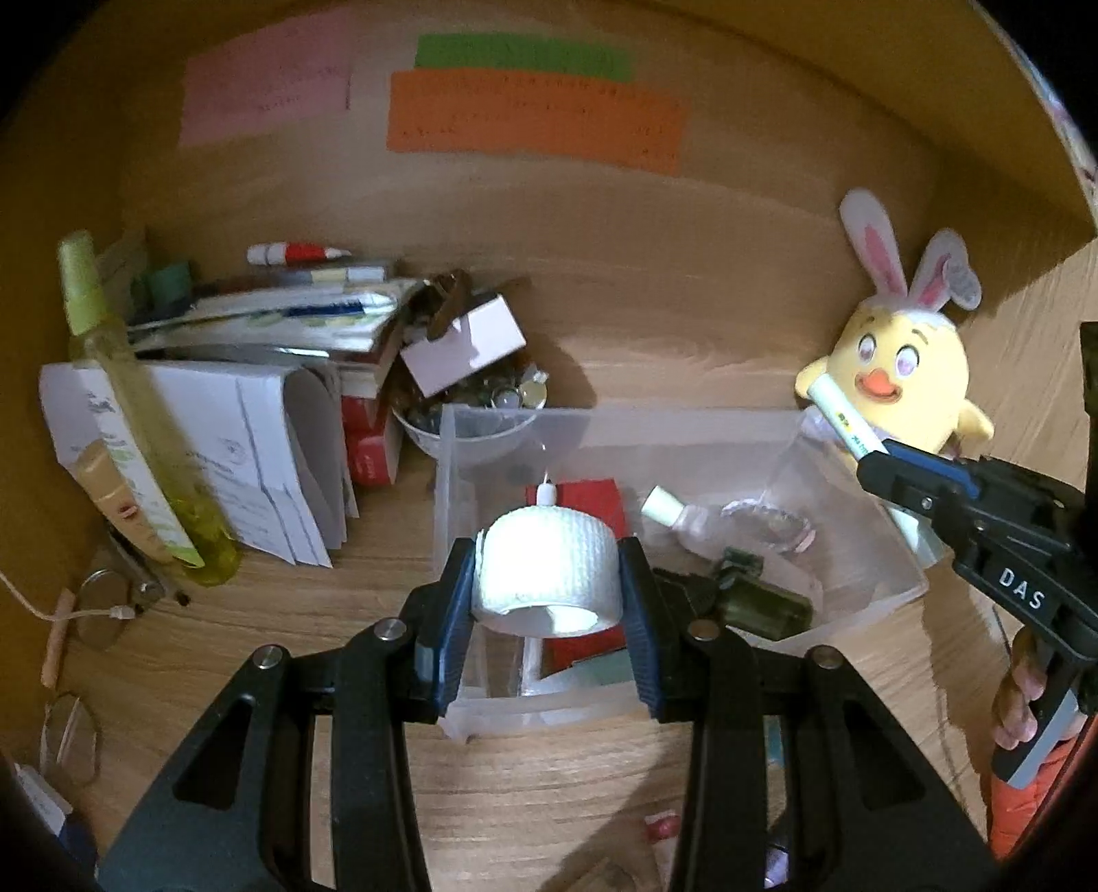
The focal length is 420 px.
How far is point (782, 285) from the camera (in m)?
0.323
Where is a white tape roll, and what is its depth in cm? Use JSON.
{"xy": [547, 562], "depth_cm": 9.6}
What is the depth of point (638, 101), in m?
0.218
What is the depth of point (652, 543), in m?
0.266
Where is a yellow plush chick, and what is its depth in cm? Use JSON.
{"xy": [897, 360], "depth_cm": 26.0}
